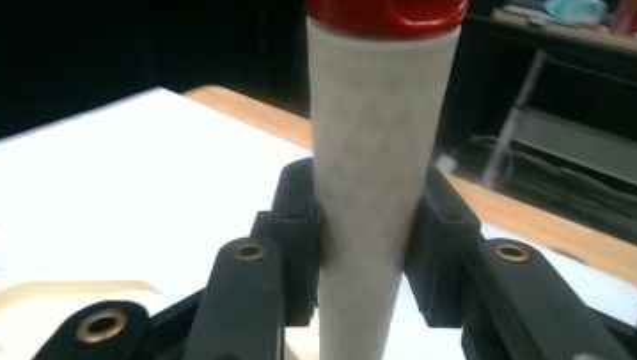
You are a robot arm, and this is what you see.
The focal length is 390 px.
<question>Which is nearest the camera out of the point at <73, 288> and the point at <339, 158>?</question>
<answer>The point at <339, 158></answer>
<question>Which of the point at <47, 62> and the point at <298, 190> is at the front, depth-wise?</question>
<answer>The point at <298, 190></answer>
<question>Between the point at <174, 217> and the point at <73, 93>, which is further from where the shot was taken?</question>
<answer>The point at <73, 93></answer>
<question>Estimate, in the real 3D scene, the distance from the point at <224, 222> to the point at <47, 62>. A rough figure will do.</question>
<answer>About 36 inches</answer>
